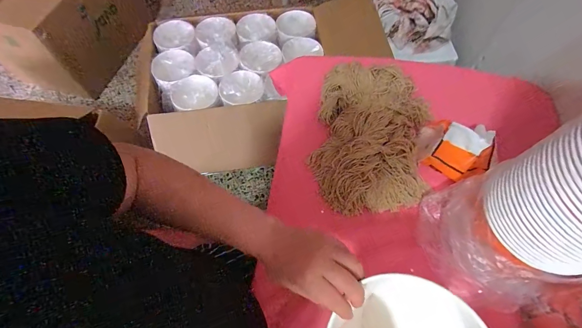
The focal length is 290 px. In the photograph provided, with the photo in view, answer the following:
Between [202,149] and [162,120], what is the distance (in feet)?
0.526

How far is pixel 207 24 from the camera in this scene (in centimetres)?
111.0

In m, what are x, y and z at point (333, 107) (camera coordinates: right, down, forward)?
(0.089, -0.118, 0.610)

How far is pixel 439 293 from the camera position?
0.388 metres

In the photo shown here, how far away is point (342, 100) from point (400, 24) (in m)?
0.624

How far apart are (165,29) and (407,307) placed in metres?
1.204

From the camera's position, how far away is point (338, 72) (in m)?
0.620

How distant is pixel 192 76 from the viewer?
1036mm

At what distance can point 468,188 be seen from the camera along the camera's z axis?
1.535ft

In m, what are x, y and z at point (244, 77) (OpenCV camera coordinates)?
(-0.166, -0.310, 1.044)

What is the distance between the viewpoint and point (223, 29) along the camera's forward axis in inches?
42.75

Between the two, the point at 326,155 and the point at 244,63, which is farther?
the point at 244,63

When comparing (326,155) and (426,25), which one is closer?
(326,155)

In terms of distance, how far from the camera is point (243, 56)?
1.070m

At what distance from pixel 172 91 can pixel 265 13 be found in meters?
0.480

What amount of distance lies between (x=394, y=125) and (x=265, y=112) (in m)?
0.545

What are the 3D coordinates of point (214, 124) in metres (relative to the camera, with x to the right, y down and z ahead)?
(-0.269, -0.140, 1.022)

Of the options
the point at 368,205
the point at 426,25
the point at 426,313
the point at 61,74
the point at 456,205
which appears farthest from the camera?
the point at 61,74

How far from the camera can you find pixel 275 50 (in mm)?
1114

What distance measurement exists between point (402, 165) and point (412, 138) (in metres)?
0.057

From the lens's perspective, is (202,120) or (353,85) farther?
(202,120)

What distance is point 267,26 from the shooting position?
1.154m

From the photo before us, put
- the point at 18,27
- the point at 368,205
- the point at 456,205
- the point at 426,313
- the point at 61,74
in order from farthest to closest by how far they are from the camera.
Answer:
the point at 61,74 > the point at 18,27 > the point at 368,205 > the point at 456,205 > the point at 426,313
